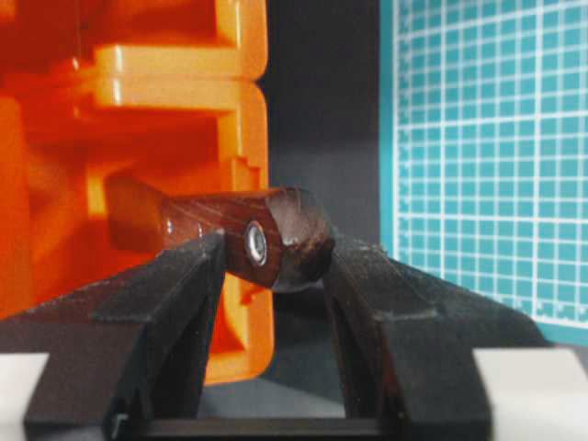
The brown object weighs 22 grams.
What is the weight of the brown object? 22 grams
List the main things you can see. Orange containers, brown object, teal grid, black gripper
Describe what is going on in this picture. A dark gripper is at a brown object with a shiny round spot near its end, over an orange container. To the right is a teal surface with a white grid, and the area between them is dark.
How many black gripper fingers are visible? Two
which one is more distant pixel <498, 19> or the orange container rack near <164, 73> pixel <498, 19>
